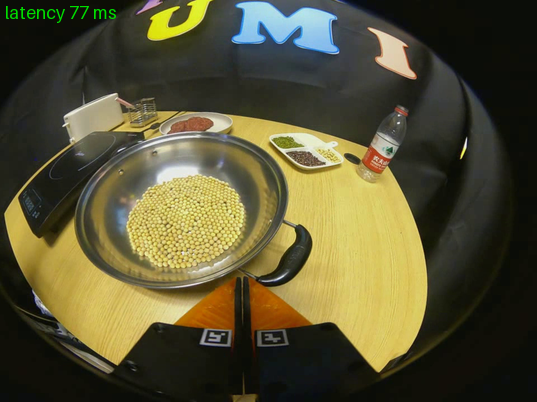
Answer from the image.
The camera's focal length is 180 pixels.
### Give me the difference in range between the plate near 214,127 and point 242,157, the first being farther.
20.9 cm

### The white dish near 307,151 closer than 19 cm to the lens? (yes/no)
no

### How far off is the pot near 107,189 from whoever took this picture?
18.7 cm

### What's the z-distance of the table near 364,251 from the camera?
24.6 cm

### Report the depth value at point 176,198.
23.9 cm

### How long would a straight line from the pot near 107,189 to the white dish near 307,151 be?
42.9 cm

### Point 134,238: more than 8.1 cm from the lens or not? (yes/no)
yes

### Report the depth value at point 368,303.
18.1 cm

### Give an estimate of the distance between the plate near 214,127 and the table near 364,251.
51.2 cm

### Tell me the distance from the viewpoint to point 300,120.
58.2 cm

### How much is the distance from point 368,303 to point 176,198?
32.8 cm

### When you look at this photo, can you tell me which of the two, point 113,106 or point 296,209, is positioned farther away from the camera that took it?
point 113,106

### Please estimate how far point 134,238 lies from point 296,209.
24.9 cm

